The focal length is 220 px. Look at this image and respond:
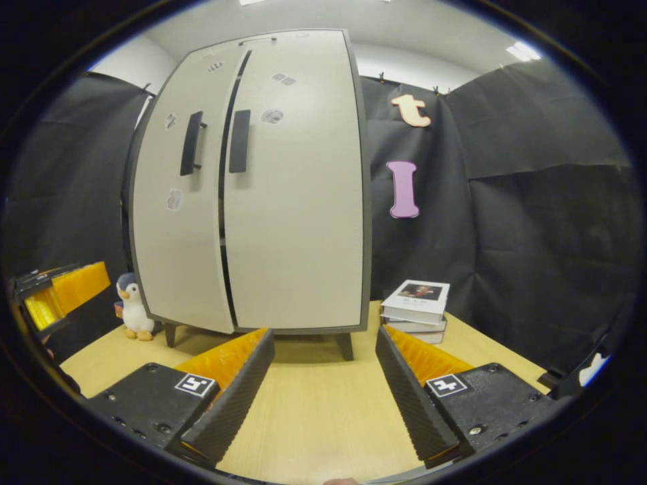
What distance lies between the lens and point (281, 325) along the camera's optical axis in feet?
1.235

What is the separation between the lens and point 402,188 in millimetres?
875

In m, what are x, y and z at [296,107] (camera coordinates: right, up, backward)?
(-0.050, 0.286, -0.324)

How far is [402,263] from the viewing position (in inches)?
36.46

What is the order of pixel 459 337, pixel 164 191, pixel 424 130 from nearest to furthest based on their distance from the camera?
pixel 164 191, pixel 459 337, pixel 424 130

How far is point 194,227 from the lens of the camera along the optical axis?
1.009ft

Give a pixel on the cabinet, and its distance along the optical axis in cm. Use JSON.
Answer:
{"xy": [294, 222], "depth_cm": 35.5}

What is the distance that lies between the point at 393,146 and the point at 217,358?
40.72 inches

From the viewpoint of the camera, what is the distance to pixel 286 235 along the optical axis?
1.171 ft

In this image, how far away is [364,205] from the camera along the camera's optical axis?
14.48 inches

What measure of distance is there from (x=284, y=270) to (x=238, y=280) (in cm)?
8.7

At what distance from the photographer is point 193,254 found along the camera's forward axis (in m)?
0.313

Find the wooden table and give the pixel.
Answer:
[321,418]

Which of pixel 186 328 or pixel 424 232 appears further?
pixel 424 232

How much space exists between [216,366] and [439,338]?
0.556 m

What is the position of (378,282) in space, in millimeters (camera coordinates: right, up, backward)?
(249, -205, -935)

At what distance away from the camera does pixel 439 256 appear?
3.026 feet

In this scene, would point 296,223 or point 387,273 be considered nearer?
point 296,223

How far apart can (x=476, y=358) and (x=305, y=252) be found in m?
0.500
